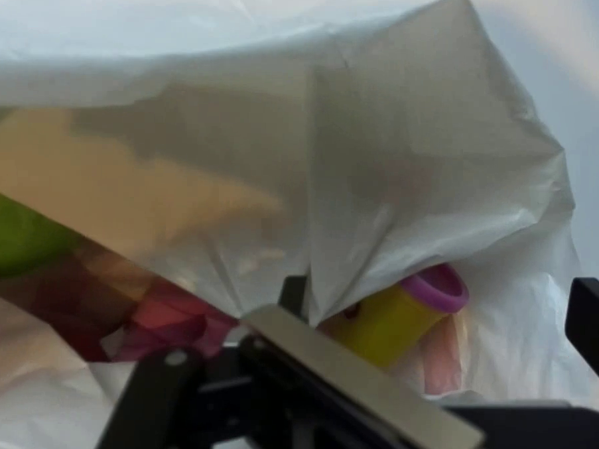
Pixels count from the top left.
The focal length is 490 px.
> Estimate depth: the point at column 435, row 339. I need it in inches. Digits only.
9.8
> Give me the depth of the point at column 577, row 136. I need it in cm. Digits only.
22.5
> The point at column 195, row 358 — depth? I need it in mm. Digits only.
105
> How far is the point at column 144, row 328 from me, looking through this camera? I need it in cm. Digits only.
24.5
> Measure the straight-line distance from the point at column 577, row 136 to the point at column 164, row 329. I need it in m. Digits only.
0.222
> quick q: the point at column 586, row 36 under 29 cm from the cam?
yes
